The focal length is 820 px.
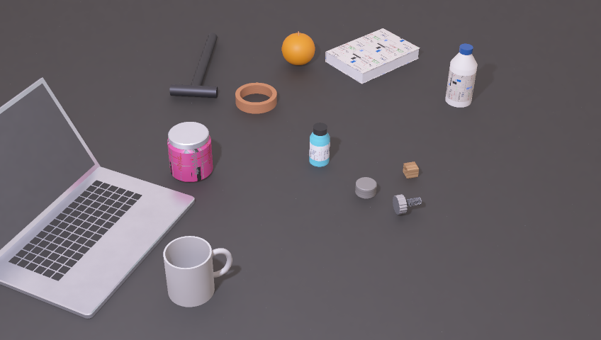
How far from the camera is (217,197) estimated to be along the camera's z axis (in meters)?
1.647

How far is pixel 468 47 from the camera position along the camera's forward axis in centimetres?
185.2

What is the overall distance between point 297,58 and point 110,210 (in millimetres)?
661

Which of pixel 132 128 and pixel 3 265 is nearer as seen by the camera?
pixel 3 265

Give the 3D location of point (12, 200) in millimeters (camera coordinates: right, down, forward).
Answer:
(-537, 57, 1528)

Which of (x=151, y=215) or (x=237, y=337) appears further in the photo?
(x=151, y=215)

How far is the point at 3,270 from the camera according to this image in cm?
146.1

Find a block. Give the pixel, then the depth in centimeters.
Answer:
(410, 170), 169.0 centimeters

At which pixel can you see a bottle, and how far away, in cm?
(461,78), 187.1 cm

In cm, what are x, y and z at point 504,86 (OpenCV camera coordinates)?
(49.6, -20.4, 199.6)

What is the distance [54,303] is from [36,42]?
38.03 inches

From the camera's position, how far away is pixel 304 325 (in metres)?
1.384

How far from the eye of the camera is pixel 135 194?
64.28 inches

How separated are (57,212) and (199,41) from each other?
2.408 ft

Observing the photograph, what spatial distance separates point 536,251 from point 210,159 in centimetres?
66.5

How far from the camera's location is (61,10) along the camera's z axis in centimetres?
228.4

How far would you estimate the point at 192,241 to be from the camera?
1.426 m

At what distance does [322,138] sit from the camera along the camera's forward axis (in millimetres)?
1694

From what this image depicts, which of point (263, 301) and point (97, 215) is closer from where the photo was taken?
point (263, 301)
